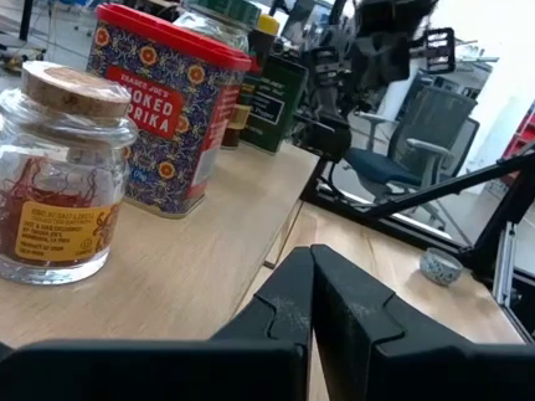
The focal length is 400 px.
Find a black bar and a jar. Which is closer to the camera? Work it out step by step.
Black bar: pixel (452, 186), depth ≈ 73.5 cm
Jar: pixel (221, 15), depth ≈ 22.4 cm
Depths: 22.4 < 73.5
Closer: jar
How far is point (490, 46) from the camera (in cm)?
453.8
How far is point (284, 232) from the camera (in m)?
0.563
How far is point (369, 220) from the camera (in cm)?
73.9
